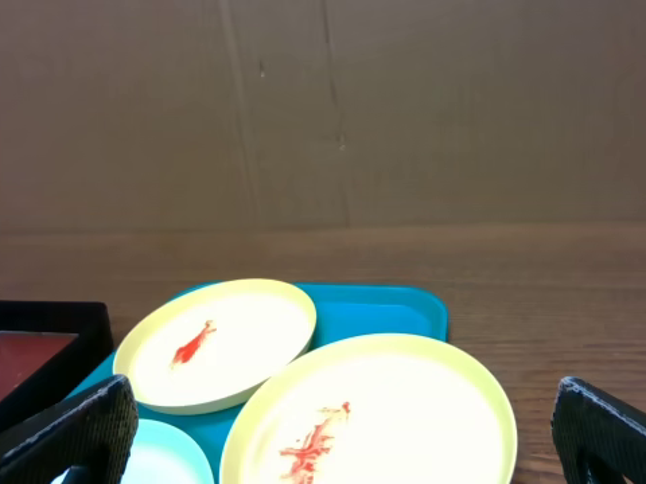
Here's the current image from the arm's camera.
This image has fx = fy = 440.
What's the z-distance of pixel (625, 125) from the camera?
I'd estimate 49.1 centimeters.
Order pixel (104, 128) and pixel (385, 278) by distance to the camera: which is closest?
Pretty sure it's pixel (385, 278).
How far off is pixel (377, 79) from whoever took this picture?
Pixel (377, 79) sits about 55.3 centimeters away.
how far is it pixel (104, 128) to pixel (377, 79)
About 44.5 centimeters apart.
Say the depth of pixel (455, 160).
56.5 centimeters or so.
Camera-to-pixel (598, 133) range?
Roughly 50.3 centimeters from the viewpoint.
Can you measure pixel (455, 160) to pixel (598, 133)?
roughly 16.8 centimeters
